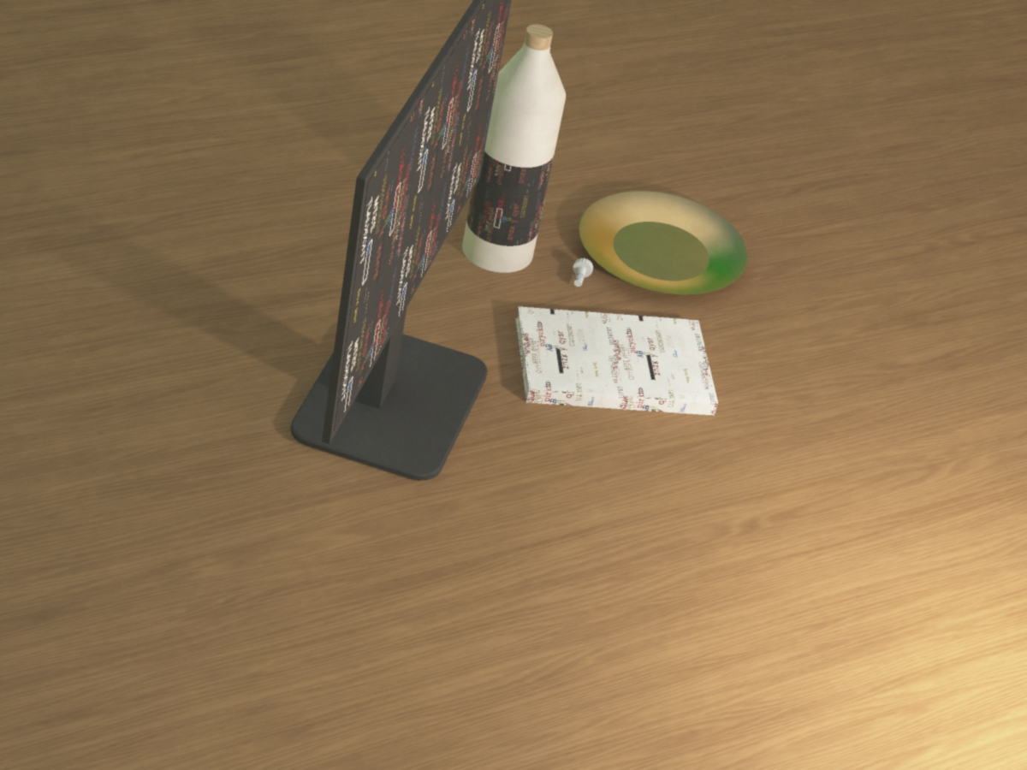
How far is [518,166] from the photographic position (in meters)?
2.328

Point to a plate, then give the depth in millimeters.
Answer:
[663, 242], 2523 millimeters

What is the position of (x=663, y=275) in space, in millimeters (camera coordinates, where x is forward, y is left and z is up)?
(2468, -185, 135)

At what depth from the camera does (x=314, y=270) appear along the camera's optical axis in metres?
2.371

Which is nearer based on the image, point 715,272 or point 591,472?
point 591,472

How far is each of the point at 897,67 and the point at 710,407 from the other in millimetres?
920

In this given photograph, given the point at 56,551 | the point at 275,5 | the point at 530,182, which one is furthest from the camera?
the point at 275,5

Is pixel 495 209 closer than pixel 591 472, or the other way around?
pixel 591 472

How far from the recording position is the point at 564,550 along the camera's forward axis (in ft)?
6.820

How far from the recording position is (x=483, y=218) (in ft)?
7.830

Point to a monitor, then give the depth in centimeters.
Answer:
(394, 259), 196.3 centimeters

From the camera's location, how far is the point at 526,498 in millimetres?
2130

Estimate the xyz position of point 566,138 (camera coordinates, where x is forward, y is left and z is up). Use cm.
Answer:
(267.8, -7.0, 33.0)

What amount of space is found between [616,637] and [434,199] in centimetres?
48.7

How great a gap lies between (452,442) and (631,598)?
272 millimetres

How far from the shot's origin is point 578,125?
2.707 meters

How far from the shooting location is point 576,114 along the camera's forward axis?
272.8cm

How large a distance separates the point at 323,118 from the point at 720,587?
0.909 metres

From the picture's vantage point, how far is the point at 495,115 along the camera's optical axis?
7.558 ft
